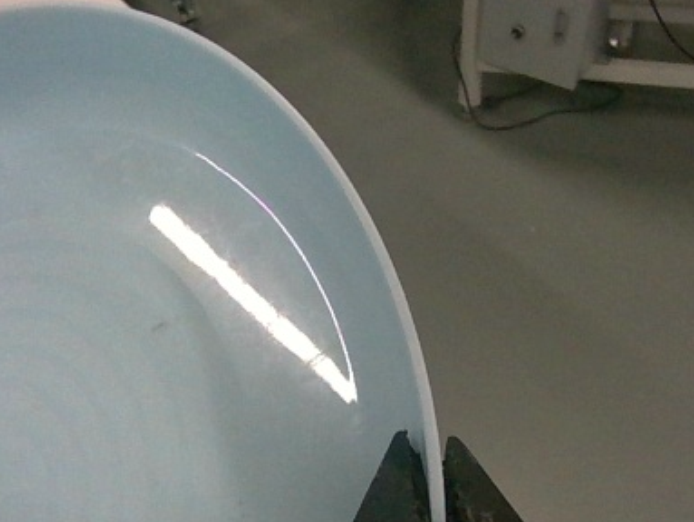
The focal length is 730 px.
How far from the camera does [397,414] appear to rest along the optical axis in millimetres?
98

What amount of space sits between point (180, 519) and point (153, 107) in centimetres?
7.2

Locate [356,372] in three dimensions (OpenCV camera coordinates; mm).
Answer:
(1, 16, 103)

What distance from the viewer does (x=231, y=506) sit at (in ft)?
0.373

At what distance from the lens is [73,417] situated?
12.9 centimetres

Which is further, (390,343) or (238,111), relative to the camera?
(238,111)

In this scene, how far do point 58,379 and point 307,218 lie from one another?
58 millimetres

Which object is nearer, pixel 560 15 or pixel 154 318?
pixel 154 318

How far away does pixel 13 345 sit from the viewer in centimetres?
13.8

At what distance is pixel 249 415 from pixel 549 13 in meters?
1.596

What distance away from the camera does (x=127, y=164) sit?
136 millimetres

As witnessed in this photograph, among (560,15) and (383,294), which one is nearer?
(383,294)

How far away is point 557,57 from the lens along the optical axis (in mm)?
1603

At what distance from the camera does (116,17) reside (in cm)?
12.3

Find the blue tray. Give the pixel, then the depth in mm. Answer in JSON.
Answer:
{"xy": [40, 386], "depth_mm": 133}

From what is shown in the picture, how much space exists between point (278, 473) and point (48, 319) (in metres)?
0.057

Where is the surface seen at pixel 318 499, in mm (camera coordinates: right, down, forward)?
(-4, 33, 99)

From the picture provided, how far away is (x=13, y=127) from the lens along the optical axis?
5.64 inches
